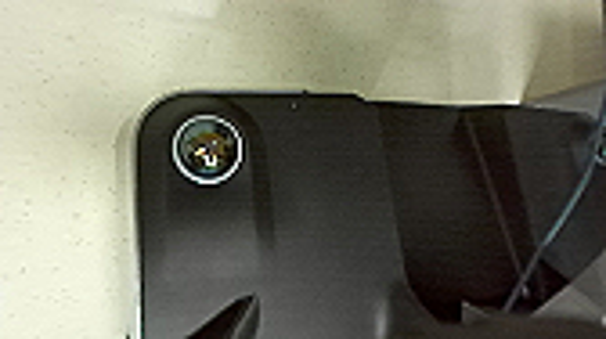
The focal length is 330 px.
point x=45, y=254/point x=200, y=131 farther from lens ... point x=45, y=254
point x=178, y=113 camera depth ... 25 cm
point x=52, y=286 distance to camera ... 44 cm
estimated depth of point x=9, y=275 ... 43 cm
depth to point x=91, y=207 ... 47 cm
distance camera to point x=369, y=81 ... 68 cm
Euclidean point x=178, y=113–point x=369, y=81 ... 51 cm
